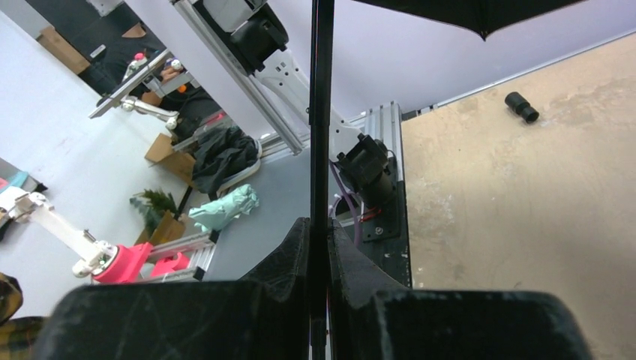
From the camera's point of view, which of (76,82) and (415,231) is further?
(76,82)

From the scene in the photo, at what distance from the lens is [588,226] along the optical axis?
42.0 cm

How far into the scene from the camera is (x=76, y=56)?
2321 mm

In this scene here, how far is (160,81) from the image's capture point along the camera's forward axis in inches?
45.34

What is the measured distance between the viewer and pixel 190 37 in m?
0.884

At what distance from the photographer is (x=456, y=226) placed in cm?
52.2

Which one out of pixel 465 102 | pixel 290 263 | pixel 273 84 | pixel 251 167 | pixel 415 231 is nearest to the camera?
pixel 290 263

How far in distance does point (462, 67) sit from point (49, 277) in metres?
2.408

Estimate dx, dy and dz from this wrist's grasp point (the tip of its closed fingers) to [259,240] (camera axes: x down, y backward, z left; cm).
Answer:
(10.4, -60.9, 14.9)

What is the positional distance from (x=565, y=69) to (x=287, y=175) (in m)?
0.644

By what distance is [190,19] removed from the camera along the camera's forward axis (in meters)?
0.705

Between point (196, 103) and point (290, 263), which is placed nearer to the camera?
point (290, 263)

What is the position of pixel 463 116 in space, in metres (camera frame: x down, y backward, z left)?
(-0.142, -0.677, -0.290)

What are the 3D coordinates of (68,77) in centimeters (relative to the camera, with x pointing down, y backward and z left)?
(-78.4, -236.0, 187.5)

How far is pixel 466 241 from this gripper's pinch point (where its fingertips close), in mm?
418

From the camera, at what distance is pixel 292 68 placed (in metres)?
0.517

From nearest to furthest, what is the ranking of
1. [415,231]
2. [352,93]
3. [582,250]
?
1. [582,250]
2. [415,231]
3. [352,93]

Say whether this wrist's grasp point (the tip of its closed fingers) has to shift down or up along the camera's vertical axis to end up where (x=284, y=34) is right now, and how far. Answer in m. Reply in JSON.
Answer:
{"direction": "up", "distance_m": 0.242}

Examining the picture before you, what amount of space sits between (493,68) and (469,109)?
125 millimetres

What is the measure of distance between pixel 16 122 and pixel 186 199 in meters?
1.237

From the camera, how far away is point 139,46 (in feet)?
4.127

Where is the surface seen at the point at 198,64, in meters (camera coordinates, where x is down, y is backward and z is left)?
(-0.348, -0.937, 0.364)

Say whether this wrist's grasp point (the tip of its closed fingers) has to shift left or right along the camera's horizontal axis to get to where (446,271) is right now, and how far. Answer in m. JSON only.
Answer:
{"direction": "right", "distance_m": 0.185}

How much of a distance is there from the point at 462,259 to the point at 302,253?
1.470ft

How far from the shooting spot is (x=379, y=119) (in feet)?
2.671

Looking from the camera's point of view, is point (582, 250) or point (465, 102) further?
point (465, 102)

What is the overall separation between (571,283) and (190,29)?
96.9 cm
